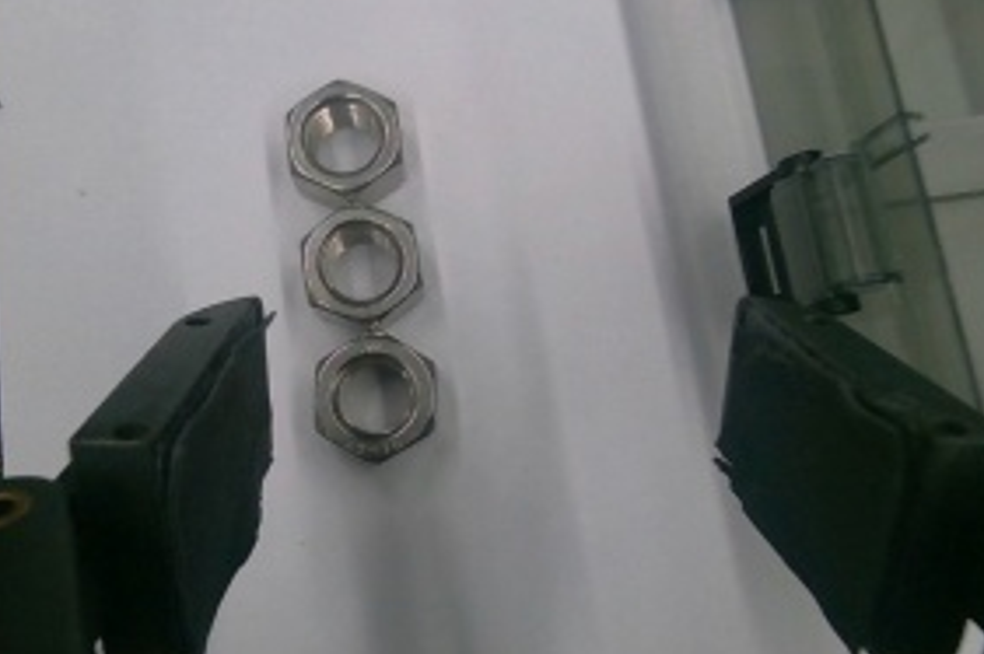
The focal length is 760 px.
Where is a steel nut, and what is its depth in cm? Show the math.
Location: (344, 145)
Endpoints: (344, 82), (344, 201)
Span in pixels = 201 - 82 = 119 px
Actual span: about 2.2 cm
Depth = focal length * actual span / span in pixels = 760 * 2.2 / 119 = 14.1 cm
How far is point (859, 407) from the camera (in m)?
0.073
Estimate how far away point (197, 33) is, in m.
0.154
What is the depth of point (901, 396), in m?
0.071
